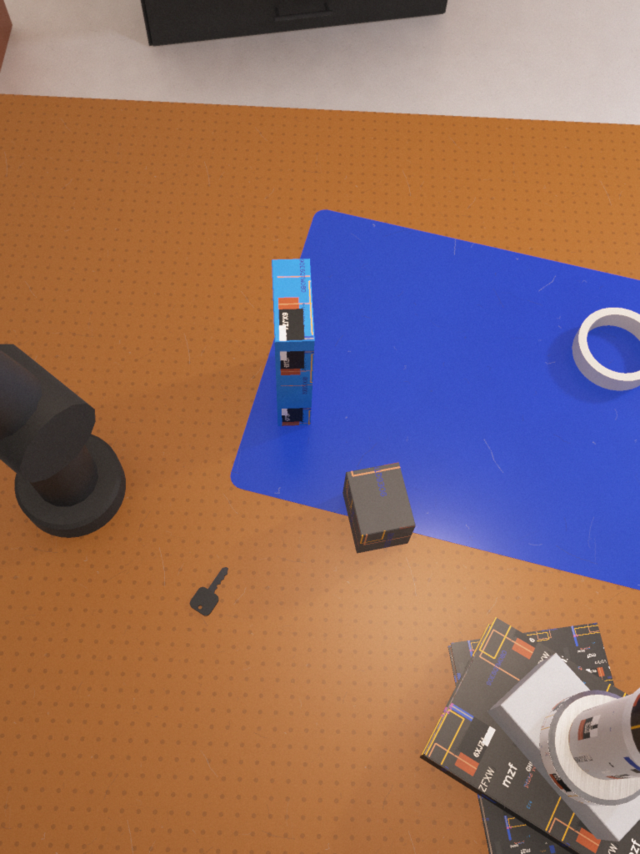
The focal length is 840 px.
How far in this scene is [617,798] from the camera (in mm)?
640

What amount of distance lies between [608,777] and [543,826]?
4.90 inches

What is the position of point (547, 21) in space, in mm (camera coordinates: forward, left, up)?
(2046, -553, 988)

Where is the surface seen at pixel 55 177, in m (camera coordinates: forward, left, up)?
(1.042, 0.328, 0.310)

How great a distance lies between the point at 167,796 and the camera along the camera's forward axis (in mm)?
757

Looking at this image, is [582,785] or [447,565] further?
[447,565]

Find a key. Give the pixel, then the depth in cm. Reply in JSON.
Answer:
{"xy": [207, 595], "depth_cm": 83.0}

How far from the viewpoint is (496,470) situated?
2.941 feet

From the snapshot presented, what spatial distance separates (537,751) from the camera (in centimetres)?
69.2

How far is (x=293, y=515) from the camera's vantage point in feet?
2.85

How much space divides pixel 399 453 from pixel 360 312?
0.592 ft

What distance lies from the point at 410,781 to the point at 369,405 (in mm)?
382

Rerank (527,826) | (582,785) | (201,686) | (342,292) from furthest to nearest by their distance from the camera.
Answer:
(342,292) → (201,686) → (527,826) → (582,785)

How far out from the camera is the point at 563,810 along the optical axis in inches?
28.25

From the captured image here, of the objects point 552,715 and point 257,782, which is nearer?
point 552,715

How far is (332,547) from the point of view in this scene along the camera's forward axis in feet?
2.81

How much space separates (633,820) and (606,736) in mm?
147

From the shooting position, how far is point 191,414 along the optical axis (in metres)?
0.91
